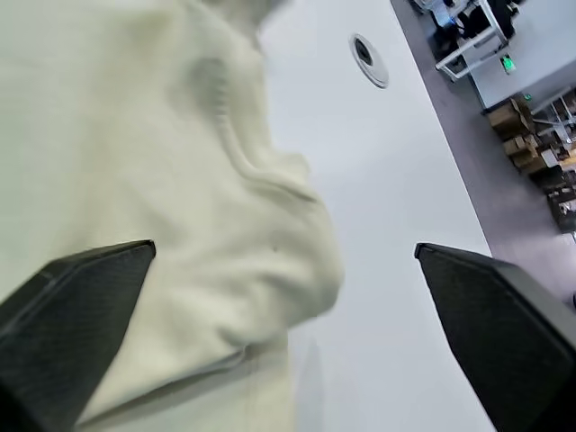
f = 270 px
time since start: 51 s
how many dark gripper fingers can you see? there are two dark gripper fingers.
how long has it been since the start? it's been 51 s since the start.
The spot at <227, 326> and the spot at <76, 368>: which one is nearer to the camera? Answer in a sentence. Of the spot at <227, 326> and the spot at <76, 368>, the lower depth value goes to the spot at <76, 368>.
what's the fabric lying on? a white table
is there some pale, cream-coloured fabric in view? yes, there's a piece of pale cream fabric.
